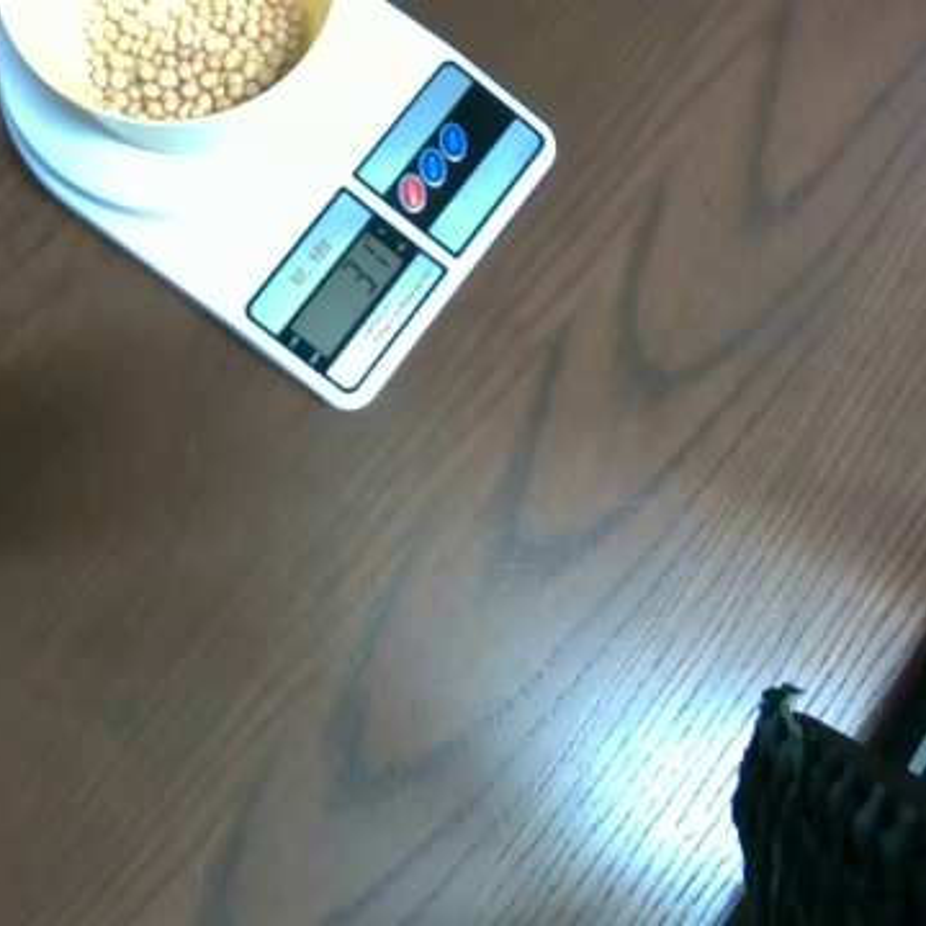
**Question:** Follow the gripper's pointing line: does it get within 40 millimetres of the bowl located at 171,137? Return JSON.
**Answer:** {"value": false}

